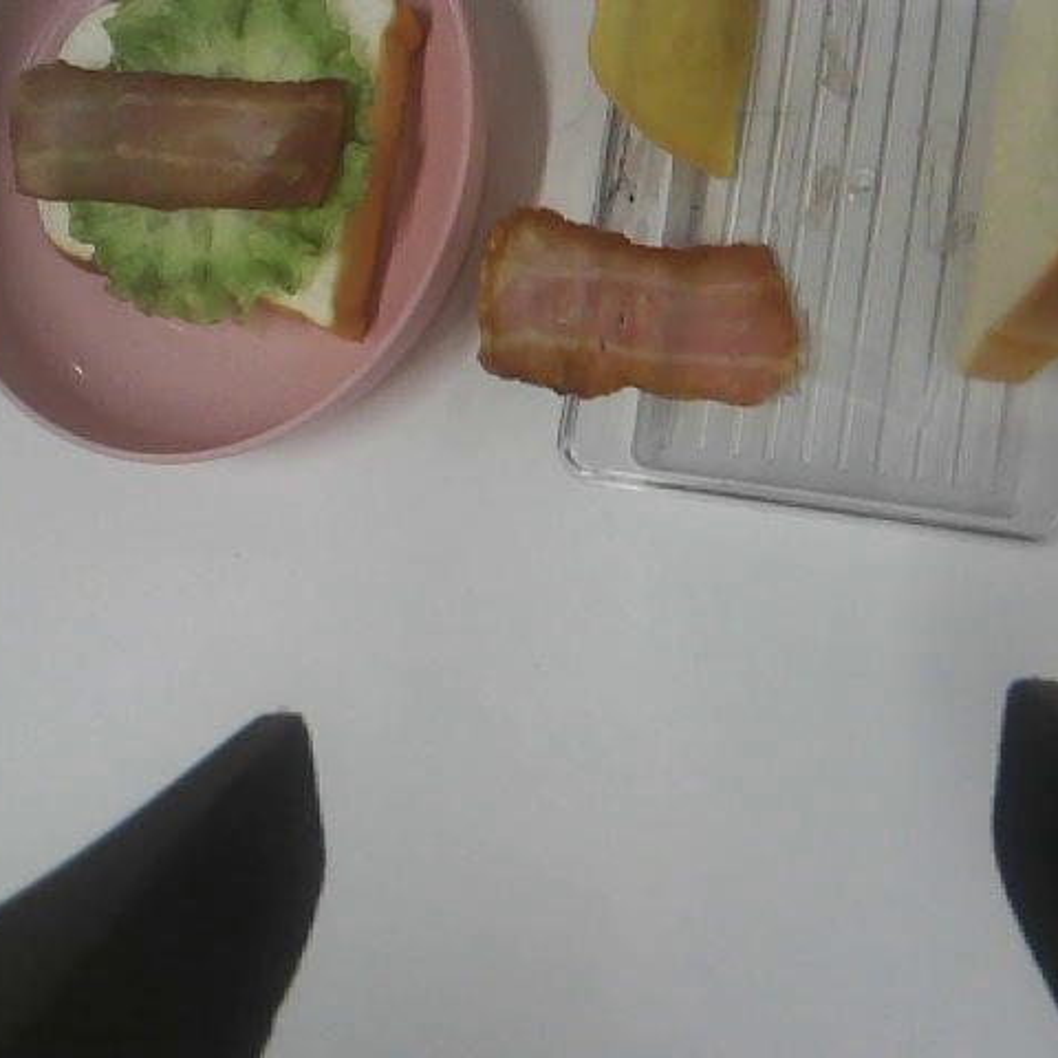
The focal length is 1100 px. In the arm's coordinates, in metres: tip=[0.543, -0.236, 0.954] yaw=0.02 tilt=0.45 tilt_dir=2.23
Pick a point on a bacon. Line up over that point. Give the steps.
Bacon: at (589, 314)
Spot straight below the gripper: (821, 591)
Gap right in the picture ≈ -0.054 m
Gap up in the picture ≈ 0.076 m
Picture right, in the arm's axes = (cos(yaw), sin(yaw)) = (cos(0.02), sin(0.02)) = (1.000, 0.020)
Picture up, in the arm's axes = (-sin(yaw), cos(yaw)) = (-0.020, 1.000)
Move = gap right × picture right + gap up × picture up = -0.054 × (1.000, 0.020) + 0.076 × (-0.020, 1.000) = (-0.056, 0.075) m
Goal = tip + move = (0.543, -0.236) + (-0.056, 0.075) = (0.487, -0.161) m
Distance to move = √((-0.056)² + 0.075²) = 0.094 m
Already lined up (within 0.02 m)? 0.094 ≥ 0.02, so no
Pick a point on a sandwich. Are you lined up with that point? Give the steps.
Sandwich: at (247, 203)
Spot straight below the gripper: (821, 591)
Gap right in the picture ≈ -0.179 m
Gap up in the picture ≈ 0.119 m
Picture right, in the arm's axes = (cos(yaw), sin(yaw)) = (cos(0.02), sin(0.02)) = (1.000, 0.020)
Picture up, in the arm's axes = (-sin(yaw), cos(yaw)) = (-0.020, 1.000)
Move = gap right × picture right + gap up × picture up = -0.179 × (1.000, 0.020) + 0.119 × (-0.020, 1.000) = (-0.181, 0.115) m
Goal = tip + move = (0.543, -0.236) + (-0.181, 0.115) = (0.362, -0.121) m
Distance to move = √((-0.181)² + 0.115²) = 0.214 m
Lined up (within 0.02 m)? 0.214 ≥ 0.02, so no
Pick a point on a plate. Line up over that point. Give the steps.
Plate: at (131, 384)
Spot straight below the gripper: (821, 591)
Gap right in the picture ≈ -0.237 m
Gap up in the picture ≈ 0.065 m
Picture right, in the arm's axes = (cos(yaw), sin(yaw)) = (cos(0.02), sin(0.02)) = (1.000, 0.020)
Picture up, in the arm's axes = (-sin(yaw), cos(yaw)) = (-0.020, 1.000)
Move = gap right × picture right + gap up × picture up = -0.237 × (1.000, 0.020) + 0.065 × (-0.020, 1.000) = (-0.238, 0.060) m
Goal = tip + move = (0.543, -0.236) + (-0.238, 0.060) = (0.305, -0.176) m
Distance to move = √((-0.238)² + 0.060²) = 0.245 m
Already lined up (within 0.02 m)? 0.245 ≥ 0.02, so no
